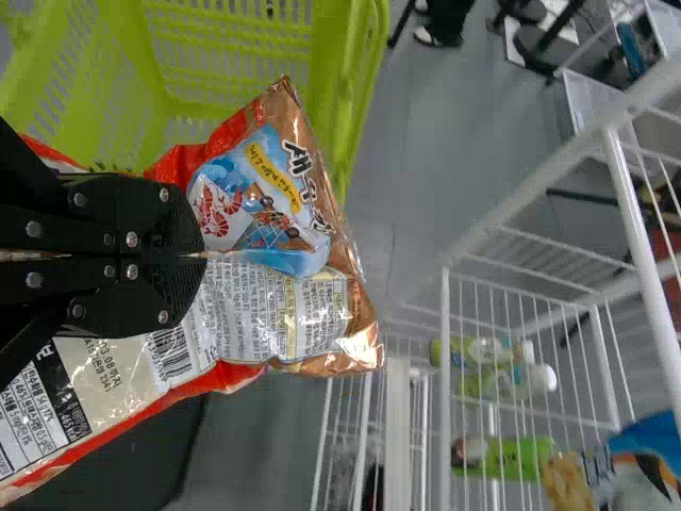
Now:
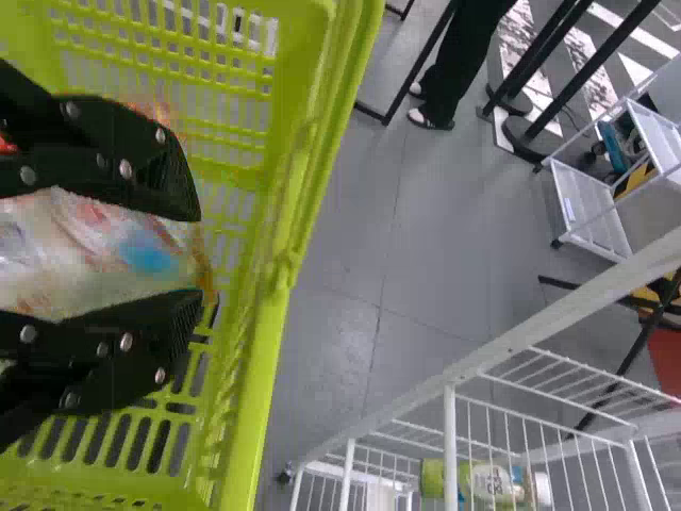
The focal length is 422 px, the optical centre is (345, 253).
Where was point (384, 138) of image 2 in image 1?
[391, 62]
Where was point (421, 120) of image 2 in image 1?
[429, 39]
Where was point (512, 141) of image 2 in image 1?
[523, 53]
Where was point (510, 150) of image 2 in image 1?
[521, 64]
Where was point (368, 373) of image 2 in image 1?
[386, 283]
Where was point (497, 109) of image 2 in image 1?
[508, 19]
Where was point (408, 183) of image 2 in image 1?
[416, 106]
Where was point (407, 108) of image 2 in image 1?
[412, 26]
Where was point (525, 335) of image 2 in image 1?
[497, 217]
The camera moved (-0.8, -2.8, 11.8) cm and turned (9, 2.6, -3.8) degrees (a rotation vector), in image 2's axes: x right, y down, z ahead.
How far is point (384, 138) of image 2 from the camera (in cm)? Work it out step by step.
Match in image 1: (391, 62)
Lens distortion: small
Without the rotation = (391, 62) rotated by (-9, -2.6, 3.8) degrees = (379, 140)
Shift in x = 379 - 384 = -5 px, too small to triangulate
Depth by eye ~ 184.6 cm
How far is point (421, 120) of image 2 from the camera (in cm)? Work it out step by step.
Match in image 1: (429, 39)
Lens distortion: small
Without the rotation = (429, 39) rotated by (-9, -2.6, 3.8) degrees = (416, 123)
Shift in x = 416 - 421 = -5 px, too small to triangulate
Depth by eye ~ 199.7 cm
